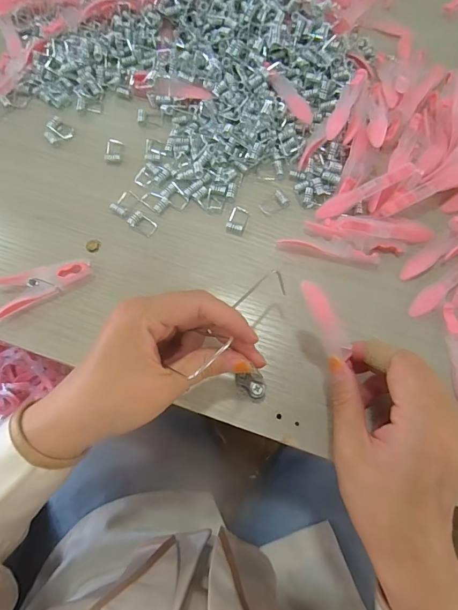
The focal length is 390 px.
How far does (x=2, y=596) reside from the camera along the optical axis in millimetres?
279

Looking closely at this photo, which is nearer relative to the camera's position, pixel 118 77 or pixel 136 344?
pixel 136 344

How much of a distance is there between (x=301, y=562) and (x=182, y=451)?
0.174 metres

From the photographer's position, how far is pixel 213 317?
0.228 metres

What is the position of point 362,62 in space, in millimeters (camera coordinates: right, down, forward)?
(123, -223, 360)

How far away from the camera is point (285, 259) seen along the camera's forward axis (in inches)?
12.31

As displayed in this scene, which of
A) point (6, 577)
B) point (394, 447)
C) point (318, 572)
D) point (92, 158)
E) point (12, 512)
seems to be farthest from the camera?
point (318, 572)

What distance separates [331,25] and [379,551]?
413 millimetres

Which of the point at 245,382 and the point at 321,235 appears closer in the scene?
the point at 245,382

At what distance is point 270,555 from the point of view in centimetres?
40.0

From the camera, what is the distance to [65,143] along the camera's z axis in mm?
354

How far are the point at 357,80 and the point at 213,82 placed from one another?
0.415ft

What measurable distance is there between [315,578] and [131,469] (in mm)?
221

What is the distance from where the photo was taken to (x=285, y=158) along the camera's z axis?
33.4cm

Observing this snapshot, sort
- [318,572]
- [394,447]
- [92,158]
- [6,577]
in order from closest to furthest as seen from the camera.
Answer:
1. [394,447]
2. [6,577]
3. [92,158]
4. [318,572]

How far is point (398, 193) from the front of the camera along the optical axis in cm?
31.3

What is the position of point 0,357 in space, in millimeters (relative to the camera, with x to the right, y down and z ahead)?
(-393, 91, 673)

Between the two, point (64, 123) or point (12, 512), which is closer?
point (12, 512)

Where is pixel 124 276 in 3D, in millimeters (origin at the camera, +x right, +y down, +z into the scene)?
(-84, -23, 313)

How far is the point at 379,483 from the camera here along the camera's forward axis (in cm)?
21.3

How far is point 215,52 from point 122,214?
0.186 meters

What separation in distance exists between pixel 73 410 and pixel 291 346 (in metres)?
0.154

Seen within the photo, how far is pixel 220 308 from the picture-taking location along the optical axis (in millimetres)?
229
